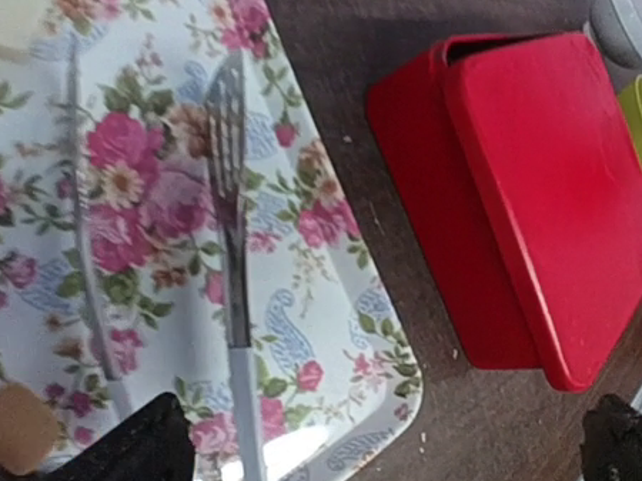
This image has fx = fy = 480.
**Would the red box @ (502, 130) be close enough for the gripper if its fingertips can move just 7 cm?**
no

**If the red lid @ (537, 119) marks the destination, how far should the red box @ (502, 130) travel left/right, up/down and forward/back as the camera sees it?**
right: 2.4 cm, then up: 0.9 cm, then forward: 2.1 cm

